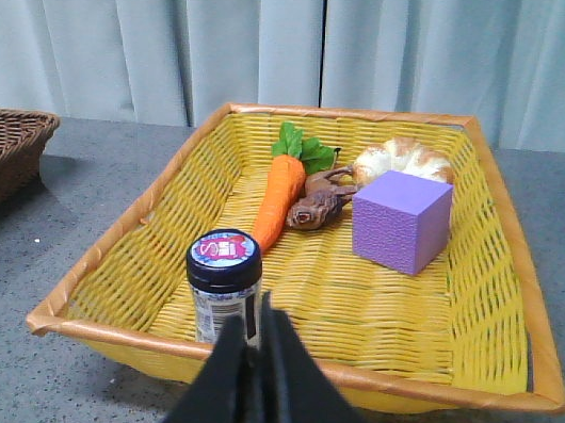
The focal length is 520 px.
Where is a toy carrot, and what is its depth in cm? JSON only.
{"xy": [301, 158], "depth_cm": 56.7}
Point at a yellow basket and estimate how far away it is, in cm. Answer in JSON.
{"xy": [436, 339], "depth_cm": 36.7}
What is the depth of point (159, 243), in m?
0.434
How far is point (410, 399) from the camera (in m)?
0.263
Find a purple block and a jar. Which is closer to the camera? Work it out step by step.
Purple block: at (401, 211), depth ≈ 41.0 cm
Jar: at (223, 259), depth ≈ 31.9 cm
Depths: 31.9 < 41.0
Closer: jar
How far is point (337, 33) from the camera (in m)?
0.663
